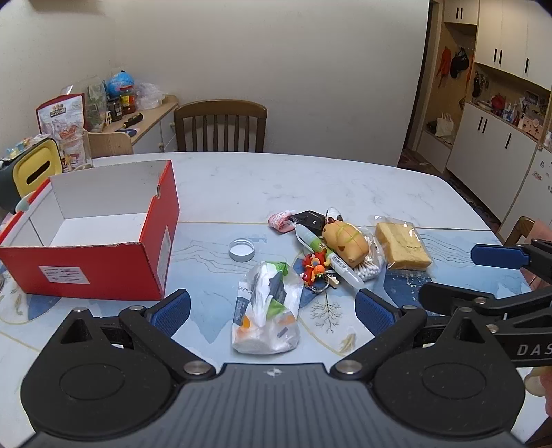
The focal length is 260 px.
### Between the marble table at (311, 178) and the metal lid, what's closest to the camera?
the metal lid

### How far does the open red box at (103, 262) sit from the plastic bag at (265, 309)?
around 19.5 cm

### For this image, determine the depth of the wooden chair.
around 111.2 cm

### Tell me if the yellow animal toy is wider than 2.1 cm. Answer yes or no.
yes

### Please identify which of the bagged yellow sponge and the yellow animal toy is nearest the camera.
the yellow animal toy

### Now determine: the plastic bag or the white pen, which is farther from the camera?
the white pen

